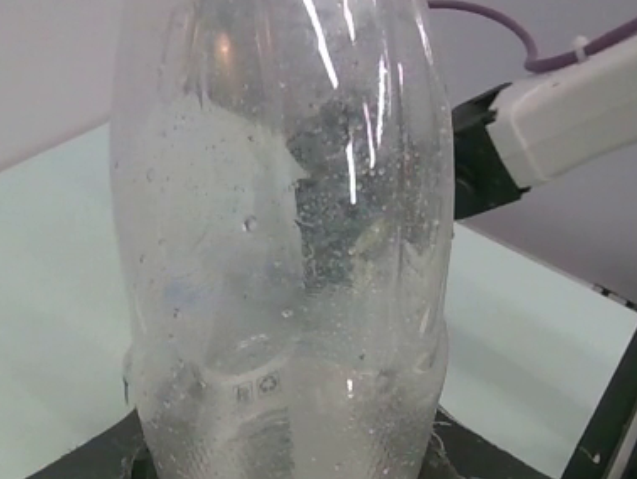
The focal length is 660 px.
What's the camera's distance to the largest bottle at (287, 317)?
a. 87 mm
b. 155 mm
a
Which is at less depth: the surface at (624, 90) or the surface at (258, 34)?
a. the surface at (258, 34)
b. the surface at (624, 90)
a
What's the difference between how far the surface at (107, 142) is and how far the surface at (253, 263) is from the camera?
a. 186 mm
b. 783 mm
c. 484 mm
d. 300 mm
b
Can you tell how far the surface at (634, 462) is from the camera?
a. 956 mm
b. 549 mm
b
